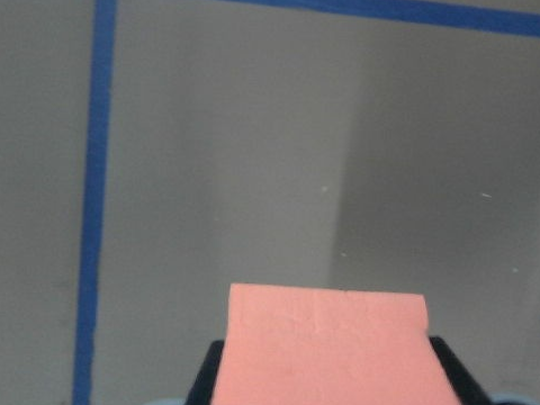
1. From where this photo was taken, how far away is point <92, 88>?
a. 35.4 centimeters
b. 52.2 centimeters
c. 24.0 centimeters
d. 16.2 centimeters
c.
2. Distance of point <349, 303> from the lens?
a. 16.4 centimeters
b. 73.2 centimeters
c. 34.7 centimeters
a.
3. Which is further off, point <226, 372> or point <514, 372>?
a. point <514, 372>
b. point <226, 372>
a.
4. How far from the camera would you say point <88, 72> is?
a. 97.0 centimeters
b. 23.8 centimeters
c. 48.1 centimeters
b.
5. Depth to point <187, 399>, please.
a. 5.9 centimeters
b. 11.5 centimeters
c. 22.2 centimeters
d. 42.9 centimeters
b.
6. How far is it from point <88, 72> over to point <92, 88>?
0.7 centimeters
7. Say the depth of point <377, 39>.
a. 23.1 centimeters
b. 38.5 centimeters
a.
